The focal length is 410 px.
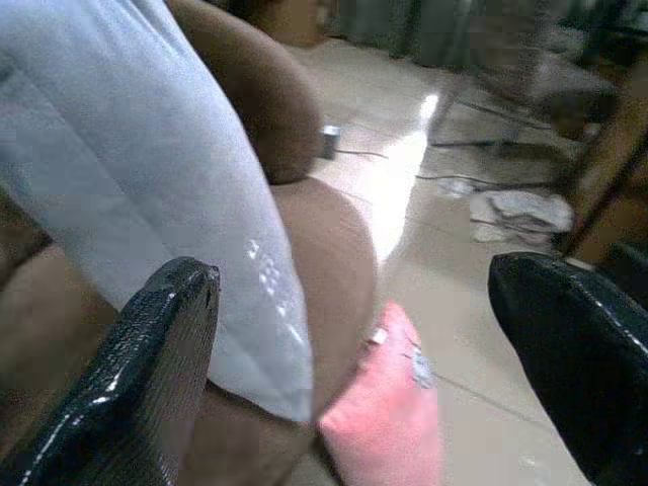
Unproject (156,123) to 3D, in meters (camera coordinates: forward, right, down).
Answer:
(0.227, -0.093, -0.065)

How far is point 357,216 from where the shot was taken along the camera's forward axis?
79.9 cm

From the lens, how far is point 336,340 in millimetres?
562

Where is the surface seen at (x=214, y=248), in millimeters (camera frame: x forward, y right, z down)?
(282, -75, 6)

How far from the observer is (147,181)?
23.4cm

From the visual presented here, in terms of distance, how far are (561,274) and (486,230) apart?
4.376 feet

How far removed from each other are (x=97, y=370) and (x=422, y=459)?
653 mm

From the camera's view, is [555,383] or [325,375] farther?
[325,375]

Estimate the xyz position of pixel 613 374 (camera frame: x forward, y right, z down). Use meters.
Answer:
(0.064, 0.045, 0.021)

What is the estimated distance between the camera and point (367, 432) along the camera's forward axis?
525mm

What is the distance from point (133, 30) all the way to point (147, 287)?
198 millimetres

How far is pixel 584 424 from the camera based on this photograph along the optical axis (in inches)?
2.84

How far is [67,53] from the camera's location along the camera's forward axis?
0.628 feet

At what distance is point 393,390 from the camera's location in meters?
0.568

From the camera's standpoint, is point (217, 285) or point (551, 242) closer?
point (217, 285)

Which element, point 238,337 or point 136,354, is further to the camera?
point 238,337

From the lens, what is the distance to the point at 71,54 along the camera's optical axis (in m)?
0.193

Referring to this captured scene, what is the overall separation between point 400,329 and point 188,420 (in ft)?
1.942

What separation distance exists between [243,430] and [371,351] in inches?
8.85

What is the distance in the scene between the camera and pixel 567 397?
2.99 inches

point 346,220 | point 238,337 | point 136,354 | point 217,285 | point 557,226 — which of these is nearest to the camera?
point 136,354

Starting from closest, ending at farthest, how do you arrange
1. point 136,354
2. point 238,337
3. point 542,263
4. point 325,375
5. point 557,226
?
point 136,354 → point 542,263 → point 238,337 → point 325,375 → point 557,226
